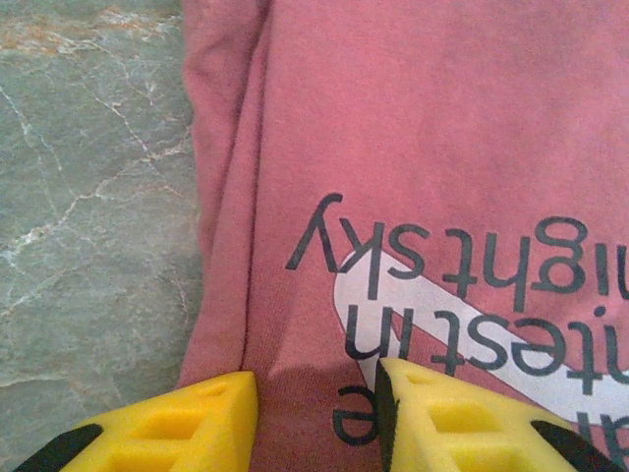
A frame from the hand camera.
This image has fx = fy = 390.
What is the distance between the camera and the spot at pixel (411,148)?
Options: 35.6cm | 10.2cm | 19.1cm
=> 10.2cm
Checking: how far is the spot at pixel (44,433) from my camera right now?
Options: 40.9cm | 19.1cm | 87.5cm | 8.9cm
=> 8.9cm
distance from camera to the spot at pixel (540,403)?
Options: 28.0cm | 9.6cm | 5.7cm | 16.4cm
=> 9.6cm
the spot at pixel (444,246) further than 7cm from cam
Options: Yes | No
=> Yes
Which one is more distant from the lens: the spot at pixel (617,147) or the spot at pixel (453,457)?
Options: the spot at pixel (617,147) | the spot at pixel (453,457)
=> the spot at pixel (617,147)
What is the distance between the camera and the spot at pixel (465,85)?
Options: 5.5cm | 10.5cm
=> 10.5cm
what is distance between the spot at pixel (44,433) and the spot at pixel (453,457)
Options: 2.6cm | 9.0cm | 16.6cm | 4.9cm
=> 9.0cm
